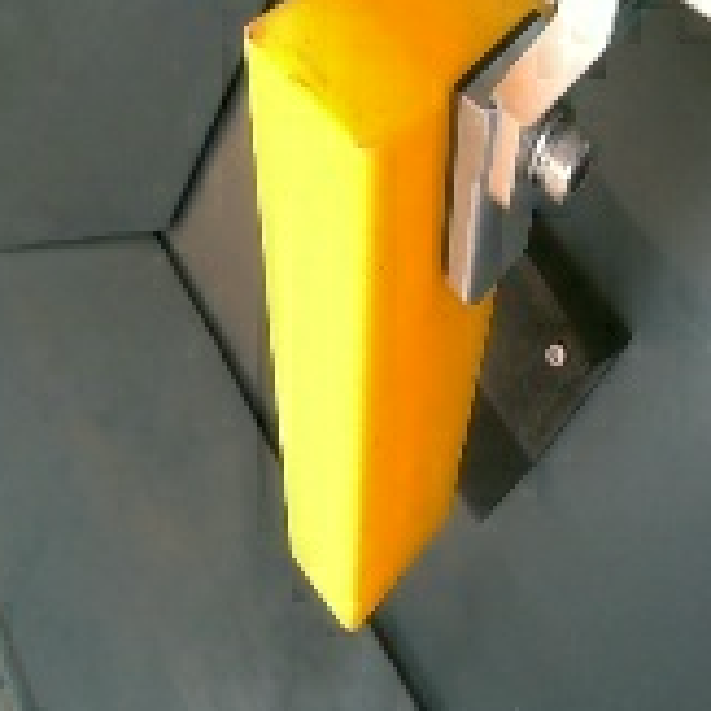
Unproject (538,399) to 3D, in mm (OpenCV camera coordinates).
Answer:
(102, 18, 377)

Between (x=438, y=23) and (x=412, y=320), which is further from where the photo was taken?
(x=412, y=320)

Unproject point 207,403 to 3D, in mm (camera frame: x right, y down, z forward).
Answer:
(-110, 26, 513)

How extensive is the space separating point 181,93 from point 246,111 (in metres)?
0.049

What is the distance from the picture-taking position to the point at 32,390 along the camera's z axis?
521mm

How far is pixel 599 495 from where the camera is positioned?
0.370 meters

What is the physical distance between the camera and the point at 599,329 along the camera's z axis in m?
0.327

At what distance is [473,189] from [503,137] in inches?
0.44

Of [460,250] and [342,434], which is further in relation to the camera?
[342,434]

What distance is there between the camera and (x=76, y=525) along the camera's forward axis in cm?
49.0

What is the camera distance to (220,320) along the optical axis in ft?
1.737

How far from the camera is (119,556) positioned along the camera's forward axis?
48.2 centimetres

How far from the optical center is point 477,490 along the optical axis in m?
0.377

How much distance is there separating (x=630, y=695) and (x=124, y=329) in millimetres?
400

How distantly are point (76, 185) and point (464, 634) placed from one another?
381mm

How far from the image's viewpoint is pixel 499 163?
0.350 feet

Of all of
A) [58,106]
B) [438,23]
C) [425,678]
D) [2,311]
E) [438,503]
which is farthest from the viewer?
[2,311]

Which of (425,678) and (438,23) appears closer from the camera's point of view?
(438,23)

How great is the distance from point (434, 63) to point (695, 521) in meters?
0.298

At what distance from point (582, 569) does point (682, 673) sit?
0.063m

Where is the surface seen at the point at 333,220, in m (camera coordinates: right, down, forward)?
(-0.004, -0.018, 0.119)

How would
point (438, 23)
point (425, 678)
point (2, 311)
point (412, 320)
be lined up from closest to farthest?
point (438, 23) → point (412, 320) → point (425, 678) → point (2, 311)

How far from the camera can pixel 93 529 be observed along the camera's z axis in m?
0.488
